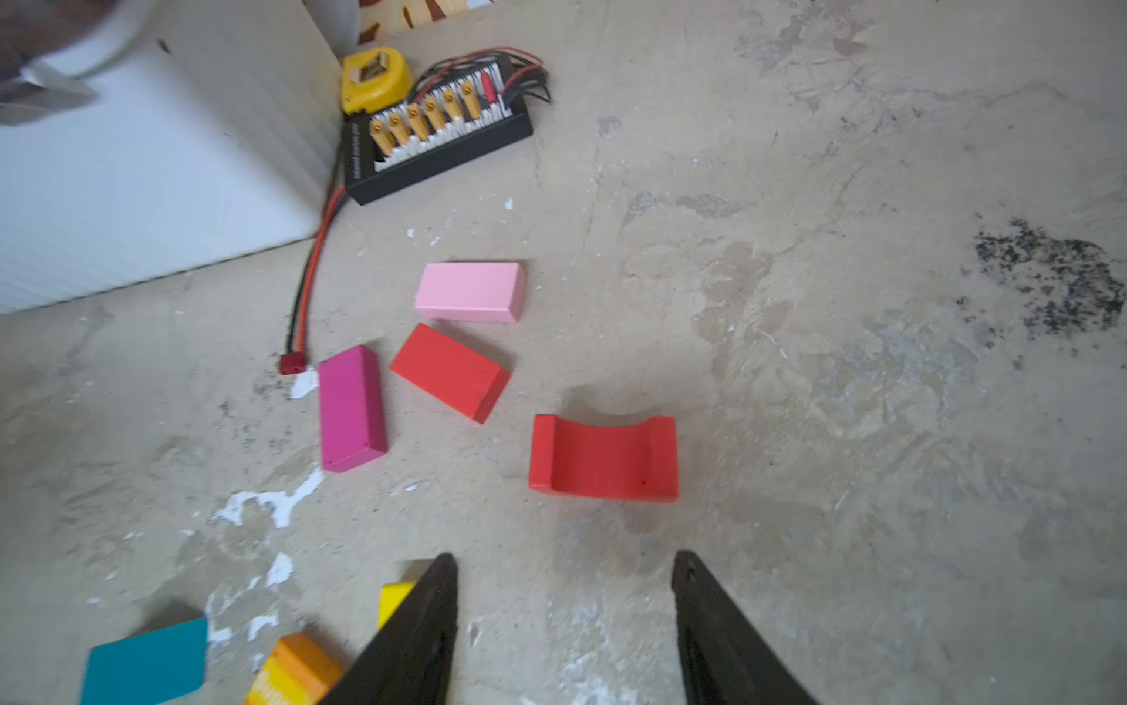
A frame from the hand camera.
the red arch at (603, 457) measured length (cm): 6.0
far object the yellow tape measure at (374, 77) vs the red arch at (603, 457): yellow tape measure
